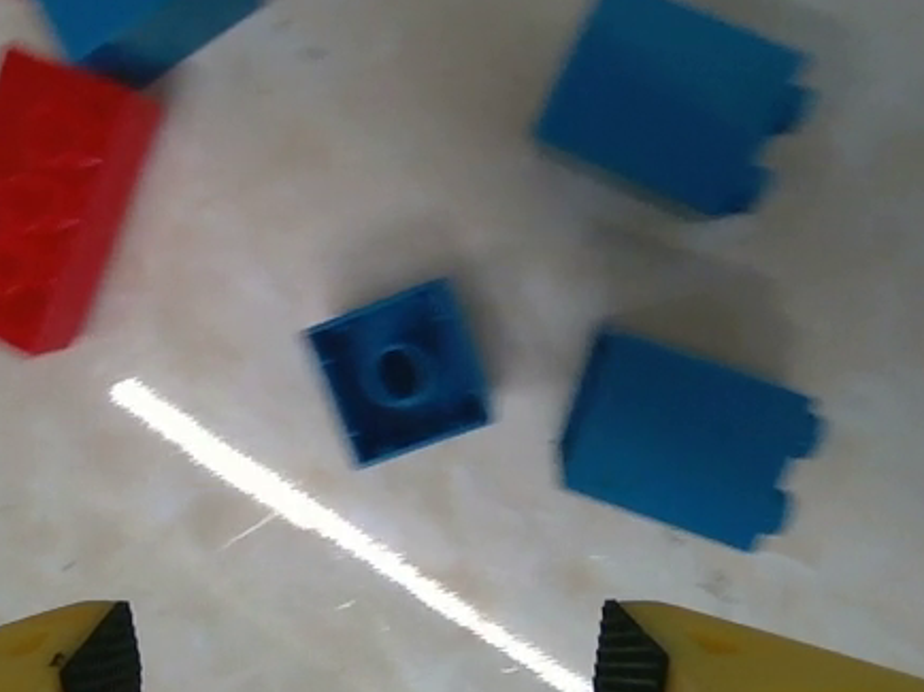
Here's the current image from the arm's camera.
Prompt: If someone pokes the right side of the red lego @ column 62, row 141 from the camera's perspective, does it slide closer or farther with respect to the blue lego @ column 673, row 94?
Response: Farther.

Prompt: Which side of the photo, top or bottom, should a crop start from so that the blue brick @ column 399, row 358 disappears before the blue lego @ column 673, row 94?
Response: Bottom.

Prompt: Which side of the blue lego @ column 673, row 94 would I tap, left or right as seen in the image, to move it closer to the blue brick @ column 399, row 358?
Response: Right.

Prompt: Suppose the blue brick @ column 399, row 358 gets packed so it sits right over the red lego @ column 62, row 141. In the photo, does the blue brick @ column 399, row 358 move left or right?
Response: Left.

